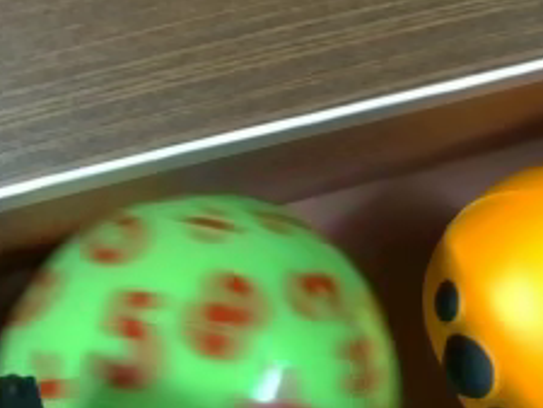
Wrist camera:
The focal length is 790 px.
(1) Who's farther from the camera here, the surface at (249, 167) or the surface at (114, 80)?
Solution: Comparing the surface at (114, 80) and the surface at (249, 167), the more distant object is the surface at (114, 80).
(2) What's the spatial distance between the surface at (454, 27) and the surface at (249, 167)? [metres] Round it.
Solution: The straight-line distance between the surface at (454, 27) and the surface at (249, 167) is 0.11 m.
(3) What is the direct line distance between the surface at (503, 276) and the surface at (479, 30)? [metres] Round it.
Solution: The direct distance between the surface at (503, 276) and the surface at (479, 30) works out to 0.10 m.
(4) does the surface at (479, 30) exceed 0.29 m in distance from the camera
Answer yes or no.
Solution: no
(5) What's nearer the camera in this picture, the surface at (503, 276) or the surface at (454, 27)?
Solution: Between the surface at (503, 276) and the surface at (454, 27), the one closer to the camera is the surface at (503, 276).
(6) Any idea how far the surface at (114, 80) is from the surface at (428, 44)? [metres] Round it.
Solution: Measured point to point, the surface at (114, 80) and the surface at (428, 44) are 0.09 m apart.
